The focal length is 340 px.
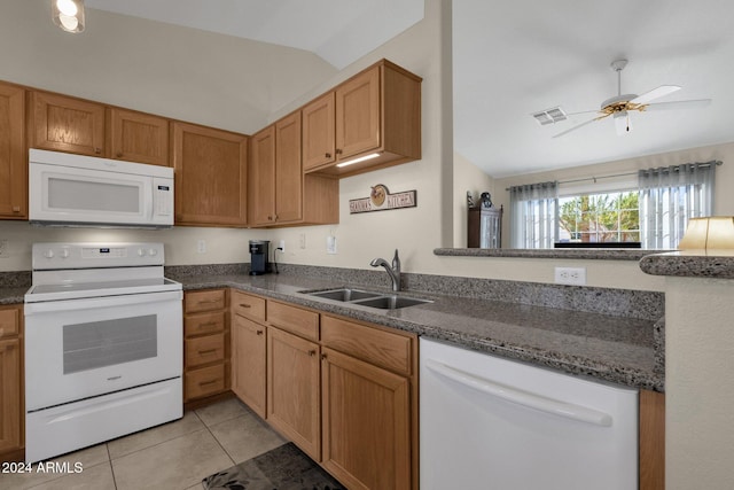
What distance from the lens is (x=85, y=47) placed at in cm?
252

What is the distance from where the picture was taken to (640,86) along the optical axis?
3605mm

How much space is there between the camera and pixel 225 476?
1.73 m

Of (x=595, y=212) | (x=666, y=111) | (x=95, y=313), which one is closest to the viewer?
(x=95, y=313)

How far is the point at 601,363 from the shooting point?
80cm

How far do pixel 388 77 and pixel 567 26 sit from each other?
214 cm

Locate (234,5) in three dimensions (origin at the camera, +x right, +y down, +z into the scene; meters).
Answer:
(-1.08, -1.96, 2.81)

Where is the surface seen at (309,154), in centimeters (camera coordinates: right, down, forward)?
(-39, -61, 233)

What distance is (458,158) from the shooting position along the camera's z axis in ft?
18.6

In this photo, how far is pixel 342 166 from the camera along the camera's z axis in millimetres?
2262

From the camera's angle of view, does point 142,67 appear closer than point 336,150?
No

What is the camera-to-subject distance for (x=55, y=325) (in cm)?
185

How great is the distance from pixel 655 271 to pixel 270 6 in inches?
129

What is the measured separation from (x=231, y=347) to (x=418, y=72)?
2244mm

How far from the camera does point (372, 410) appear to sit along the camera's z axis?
139 centimetres

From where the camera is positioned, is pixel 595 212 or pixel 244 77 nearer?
pixel 244 77

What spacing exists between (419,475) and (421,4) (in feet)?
10.9

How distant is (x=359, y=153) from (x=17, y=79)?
7.81 feet

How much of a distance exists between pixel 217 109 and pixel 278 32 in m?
0.94

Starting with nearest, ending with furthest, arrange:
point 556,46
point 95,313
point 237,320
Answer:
point 95,313 < point 237,320 < point 556,46

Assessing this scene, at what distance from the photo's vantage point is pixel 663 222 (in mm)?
4996

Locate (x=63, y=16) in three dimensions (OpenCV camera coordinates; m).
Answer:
(-1.21, -0.91, 1.37)

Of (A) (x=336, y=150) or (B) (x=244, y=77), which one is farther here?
(B) (x=244, y=77)
